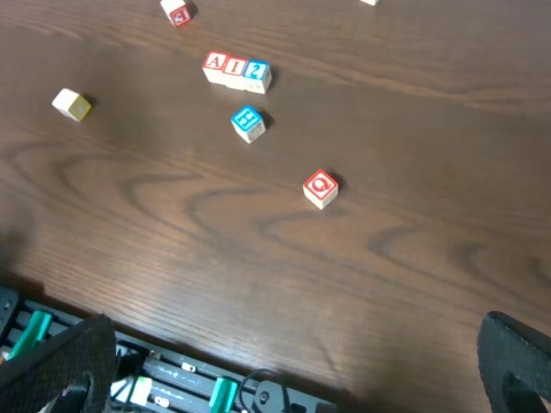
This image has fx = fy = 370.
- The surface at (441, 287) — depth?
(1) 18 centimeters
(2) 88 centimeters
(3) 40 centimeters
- (3)
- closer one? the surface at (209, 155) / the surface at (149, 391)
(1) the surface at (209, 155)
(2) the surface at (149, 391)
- (2)
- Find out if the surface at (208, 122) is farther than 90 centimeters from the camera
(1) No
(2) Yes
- (1)
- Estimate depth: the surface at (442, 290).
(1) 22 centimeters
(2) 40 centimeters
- (2)
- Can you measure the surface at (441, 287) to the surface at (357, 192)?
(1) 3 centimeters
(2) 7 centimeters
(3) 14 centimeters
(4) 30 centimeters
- (3)
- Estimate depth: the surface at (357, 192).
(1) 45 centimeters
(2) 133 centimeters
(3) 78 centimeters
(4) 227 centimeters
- (1)
